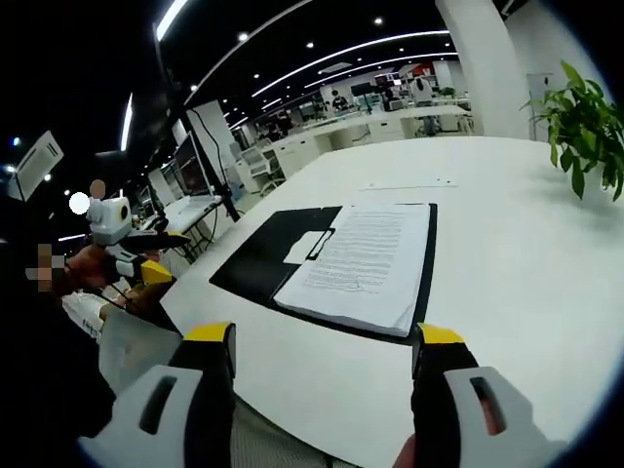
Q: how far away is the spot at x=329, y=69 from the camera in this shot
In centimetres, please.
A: Approx. 450.4 centimetres
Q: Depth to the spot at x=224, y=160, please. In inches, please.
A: Approx. 156.8 inches
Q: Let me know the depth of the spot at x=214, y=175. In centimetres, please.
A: Approx. 71.8 centimetres
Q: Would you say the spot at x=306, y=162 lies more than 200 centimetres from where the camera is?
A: Yes
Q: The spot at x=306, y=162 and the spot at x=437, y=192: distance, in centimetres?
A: Approx. 252.4 centimetres
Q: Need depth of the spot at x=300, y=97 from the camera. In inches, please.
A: Approx. 194.4 inches
